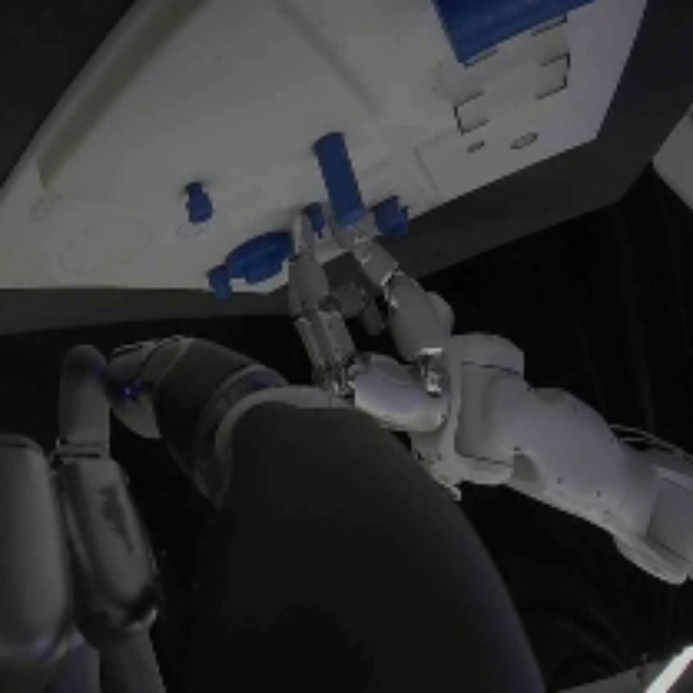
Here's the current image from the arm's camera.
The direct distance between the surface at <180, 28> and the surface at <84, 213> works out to 12 cm.
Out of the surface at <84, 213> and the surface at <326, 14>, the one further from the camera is the surface at <84, 213>.
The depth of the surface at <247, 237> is 34 cm.
